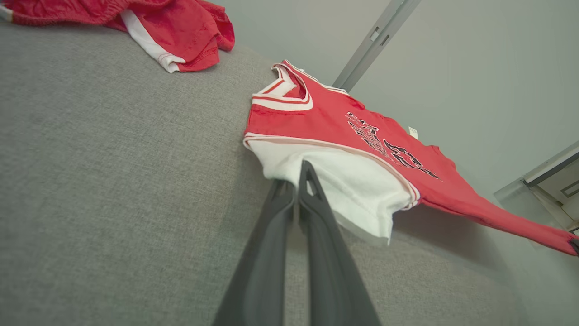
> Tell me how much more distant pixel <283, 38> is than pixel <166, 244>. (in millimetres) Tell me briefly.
From the camera, pixel <283, 38> is more distant than pixel <166, 244> by 429 millimetres.
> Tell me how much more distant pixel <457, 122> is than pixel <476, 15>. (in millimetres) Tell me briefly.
From the camera, pixel <457, 122> is more distant than pixel <476, 15> by 186 millimetres.
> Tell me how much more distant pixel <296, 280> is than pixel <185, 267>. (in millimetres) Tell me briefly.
From the camera, pixel <296, 280> is more distant than pixel <185, 267> by 25 millimetres.
